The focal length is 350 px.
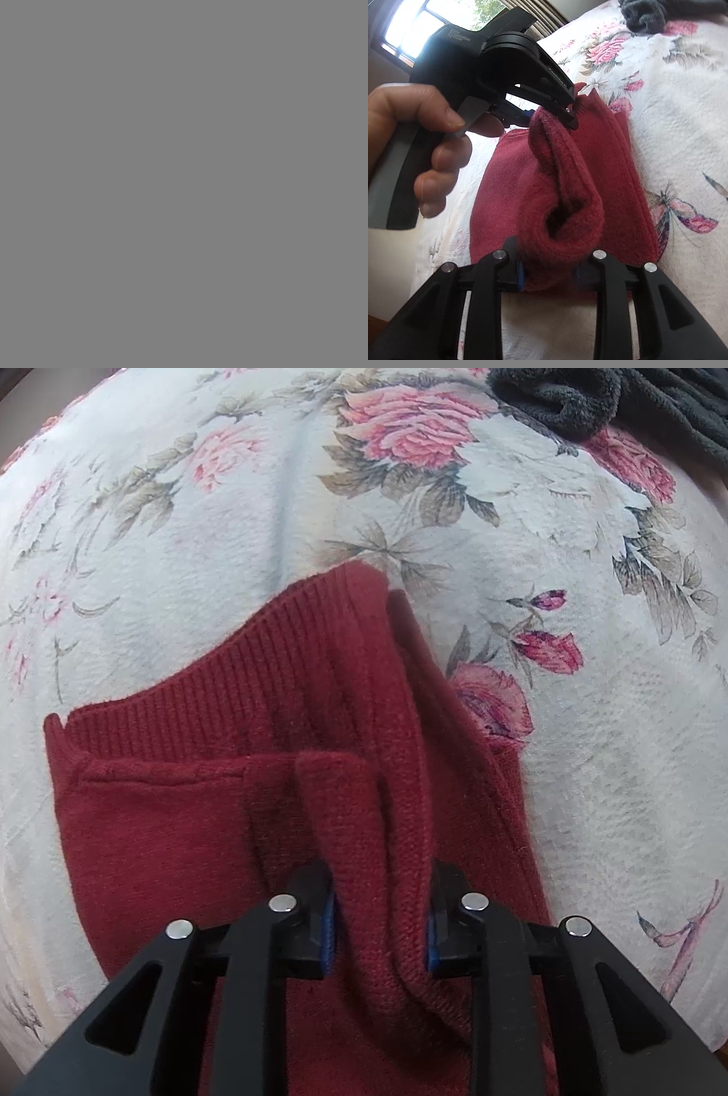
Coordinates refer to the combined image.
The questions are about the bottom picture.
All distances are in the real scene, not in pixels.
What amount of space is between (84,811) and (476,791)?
7.63 inches

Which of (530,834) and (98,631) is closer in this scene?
(530,834)

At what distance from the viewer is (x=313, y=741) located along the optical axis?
0.441 ft

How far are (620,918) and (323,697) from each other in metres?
0.20

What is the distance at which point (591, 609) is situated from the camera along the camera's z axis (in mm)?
154

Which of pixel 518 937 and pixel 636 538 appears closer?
pixel 518 937

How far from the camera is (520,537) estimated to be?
0.537 ft

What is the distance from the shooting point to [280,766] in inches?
5.29

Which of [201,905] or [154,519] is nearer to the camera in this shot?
[201,905]

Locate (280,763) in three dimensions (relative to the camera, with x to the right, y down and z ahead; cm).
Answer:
(-3.3, 1.2, 13.5)

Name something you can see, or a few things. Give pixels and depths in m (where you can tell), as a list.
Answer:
- bedspread (628, 760): 0.145 m
- sweater (197, 816): 0.135 m
- dark grey garment (657, 407)

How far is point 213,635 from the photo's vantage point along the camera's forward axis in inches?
7.33

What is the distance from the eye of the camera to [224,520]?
0.647 feet

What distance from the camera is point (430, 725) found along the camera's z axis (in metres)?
0.15

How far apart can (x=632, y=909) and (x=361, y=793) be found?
0.18m

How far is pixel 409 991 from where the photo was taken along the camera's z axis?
0.07 m

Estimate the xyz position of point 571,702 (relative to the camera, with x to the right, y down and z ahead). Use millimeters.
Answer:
(104, -16, 151)

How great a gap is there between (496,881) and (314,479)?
259 mm
